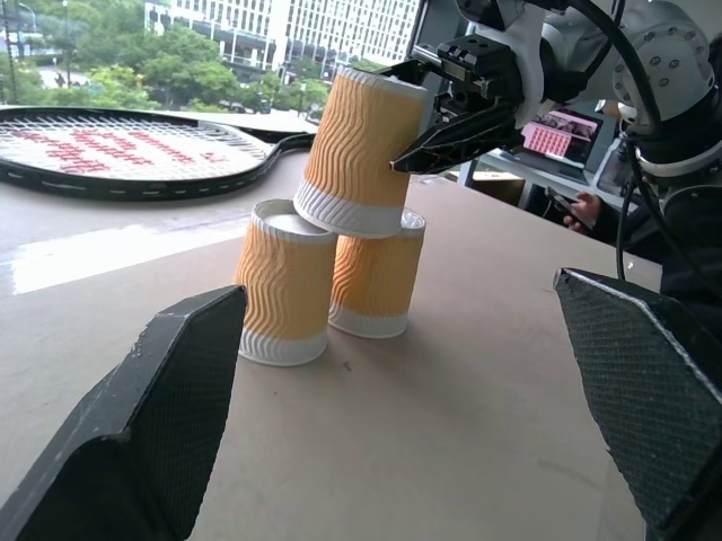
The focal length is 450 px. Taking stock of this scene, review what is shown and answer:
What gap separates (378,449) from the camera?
0.23m

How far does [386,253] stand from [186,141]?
399mm

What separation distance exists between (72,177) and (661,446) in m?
0.45

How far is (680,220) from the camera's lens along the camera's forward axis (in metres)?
0.36

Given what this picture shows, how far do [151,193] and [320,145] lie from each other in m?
0.23

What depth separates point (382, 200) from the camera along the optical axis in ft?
0.87

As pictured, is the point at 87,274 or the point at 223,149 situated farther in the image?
the point at 223,149

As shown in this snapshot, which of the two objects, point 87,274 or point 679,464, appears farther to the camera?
point 87,274

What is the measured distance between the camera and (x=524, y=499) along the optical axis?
0.23 m

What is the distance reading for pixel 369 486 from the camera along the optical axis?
213mm

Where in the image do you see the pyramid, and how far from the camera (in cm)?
[340, 225], 26.3 cm

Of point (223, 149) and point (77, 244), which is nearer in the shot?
point (77, 244)

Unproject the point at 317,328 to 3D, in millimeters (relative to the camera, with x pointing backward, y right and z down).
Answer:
(-275, -28, 35)

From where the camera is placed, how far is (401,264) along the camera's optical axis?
308 mm

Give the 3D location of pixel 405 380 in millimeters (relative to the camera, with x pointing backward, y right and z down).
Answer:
(-292, 28, 71)

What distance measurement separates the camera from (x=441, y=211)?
2.089 ft

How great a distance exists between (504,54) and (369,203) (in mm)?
127

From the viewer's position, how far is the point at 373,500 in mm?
207
